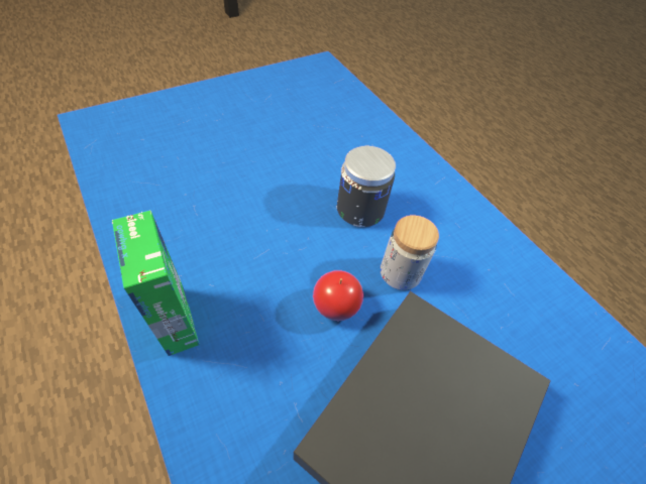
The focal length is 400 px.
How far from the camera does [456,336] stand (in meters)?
0.486

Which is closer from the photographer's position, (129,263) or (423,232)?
(129,263)

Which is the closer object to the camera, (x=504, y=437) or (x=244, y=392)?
(x=504, y=437)

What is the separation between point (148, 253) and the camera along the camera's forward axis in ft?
1.265

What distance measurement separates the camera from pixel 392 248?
0.522 metres

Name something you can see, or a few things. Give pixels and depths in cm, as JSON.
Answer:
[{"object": "jar", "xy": [365, 186], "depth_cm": 56.8}, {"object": "box", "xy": [426, 408], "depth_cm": 43.2}]

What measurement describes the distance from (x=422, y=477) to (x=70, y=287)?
4.721 ft

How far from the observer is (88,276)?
1.456 metres

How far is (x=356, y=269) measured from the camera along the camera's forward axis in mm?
591

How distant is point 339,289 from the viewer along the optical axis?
0.499 m

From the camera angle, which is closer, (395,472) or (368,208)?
(395,472)

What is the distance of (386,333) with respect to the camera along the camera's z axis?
1.582ft

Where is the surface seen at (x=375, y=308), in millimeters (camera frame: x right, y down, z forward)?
(74, 92, 554)

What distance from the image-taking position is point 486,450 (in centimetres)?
41.1

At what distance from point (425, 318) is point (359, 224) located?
192mm

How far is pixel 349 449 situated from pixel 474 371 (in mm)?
170

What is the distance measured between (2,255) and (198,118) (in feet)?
4.001

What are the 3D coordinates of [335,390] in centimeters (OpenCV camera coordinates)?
(1.5, 18.0, 48.3)
